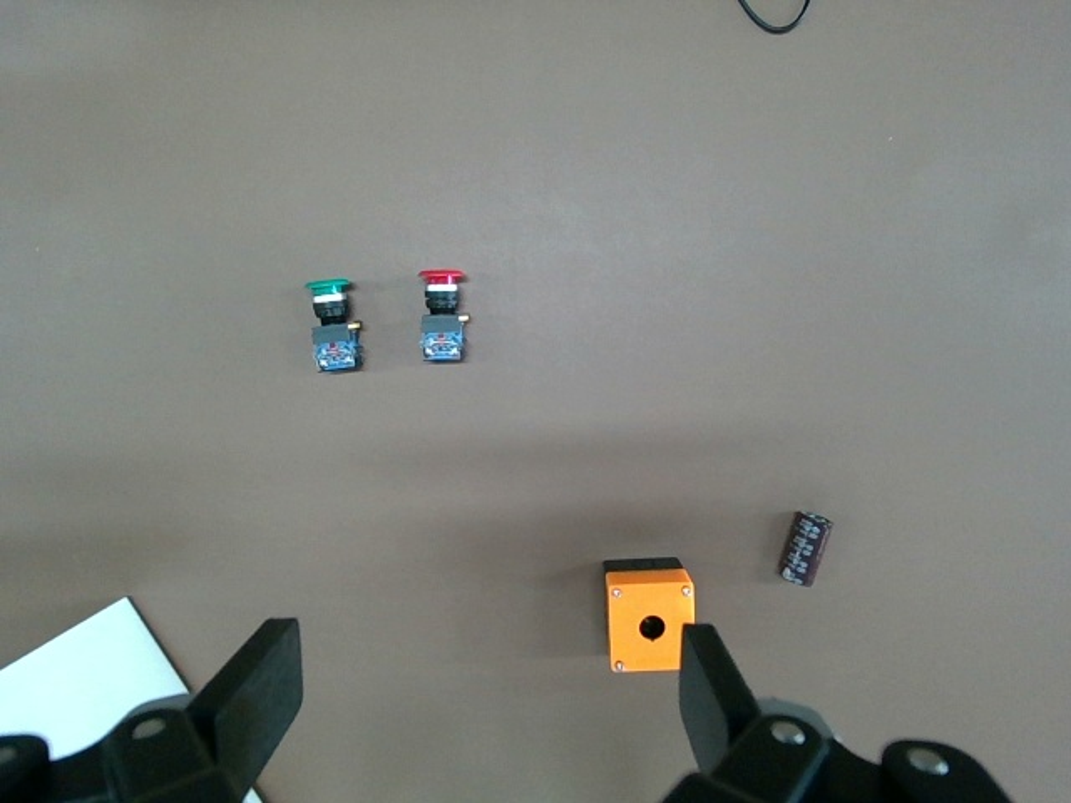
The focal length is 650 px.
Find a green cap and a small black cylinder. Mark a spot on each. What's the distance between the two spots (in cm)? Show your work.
Green cap: at (335, 325), depth ≈ 55.9 cm
Small black cylinder: at (805, 547), depth ≈ 57.7 cm
Offset in the image plane ≈ 45.9 cm
Depth offset = 57.7 - 55.9 = 1.8 cm
Straight-line distance = √(offset in the image plane² + depth offset²) = √(45.9² + 1.8²) = 45.9 cm
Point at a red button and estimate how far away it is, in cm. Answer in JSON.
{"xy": [442, 315], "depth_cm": 55.6}
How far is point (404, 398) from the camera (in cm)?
59.4
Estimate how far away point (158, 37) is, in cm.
56.0
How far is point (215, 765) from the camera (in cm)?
10.6
